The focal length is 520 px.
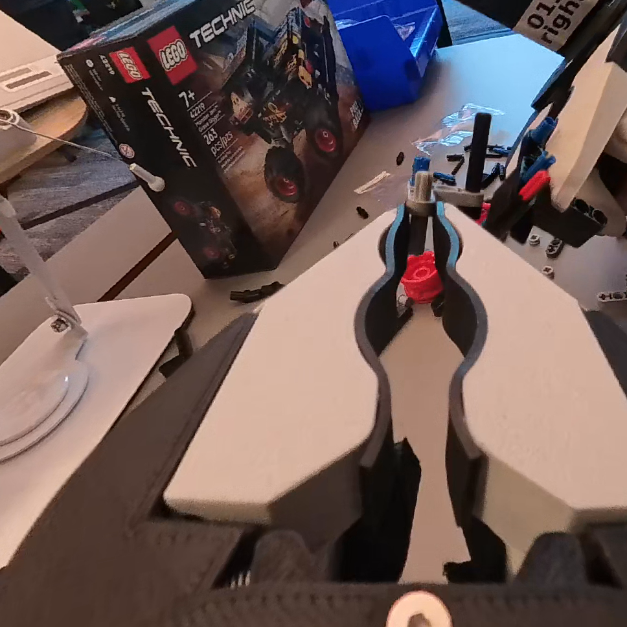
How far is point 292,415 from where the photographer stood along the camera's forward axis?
7.9 cm

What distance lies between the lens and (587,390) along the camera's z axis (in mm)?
73

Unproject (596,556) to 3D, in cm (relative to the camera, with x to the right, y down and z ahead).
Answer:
(3.2, 2.8, 5.6)

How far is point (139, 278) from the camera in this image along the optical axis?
0.53 meters

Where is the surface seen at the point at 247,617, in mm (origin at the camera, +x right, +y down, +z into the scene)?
(-5, 29, 55)

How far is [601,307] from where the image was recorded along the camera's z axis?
0.27 metres

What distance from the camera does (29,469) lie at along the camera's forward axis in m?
0.39

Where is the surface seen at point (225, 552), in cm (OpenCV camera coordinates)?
(-0.9, 2.6, 6.5)

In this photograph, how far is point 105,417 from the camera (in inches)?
15.36

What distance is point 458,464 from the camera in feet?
0.24

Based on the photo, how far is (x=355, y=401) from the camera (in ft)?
0.26

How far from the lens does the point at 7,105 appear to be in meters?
0.36
